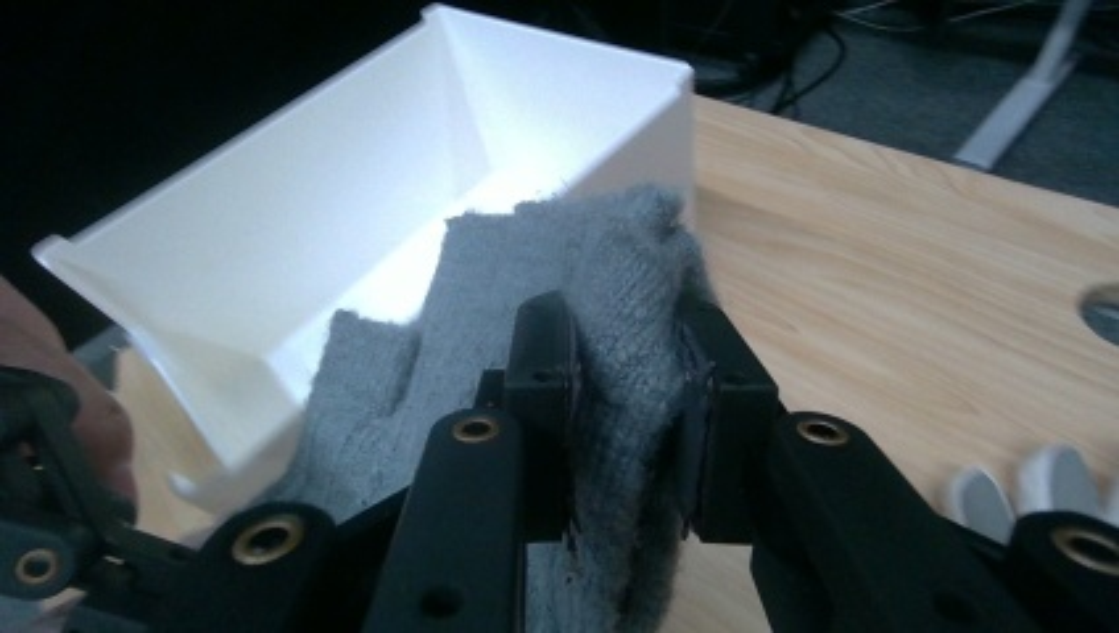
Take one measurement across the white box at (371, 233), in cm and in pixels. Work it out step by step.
True span ≈ 31.7 cm
Endpoints: (157, 363), (661, 59)
Span in the image = √((661 − 157)² + (363 − 59)²) = 589 px
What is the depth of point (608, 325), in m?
0.088
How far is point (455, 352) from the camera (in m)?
0.099
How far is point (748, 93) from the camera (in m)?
1.526
